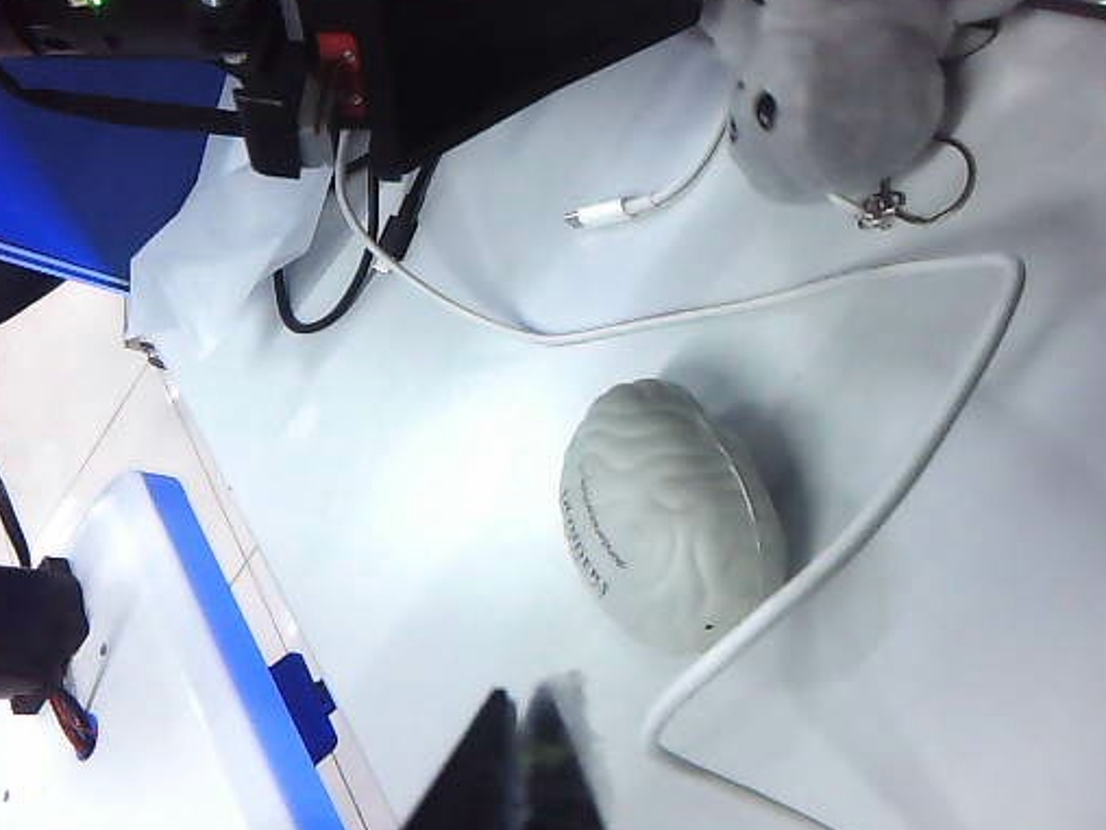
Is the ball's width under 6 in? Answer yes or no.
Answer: yes
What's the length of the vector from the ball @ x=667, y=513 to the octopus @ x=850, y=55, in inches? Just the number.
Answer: 4.7
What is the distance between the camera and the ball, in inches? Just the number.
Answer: 9.5
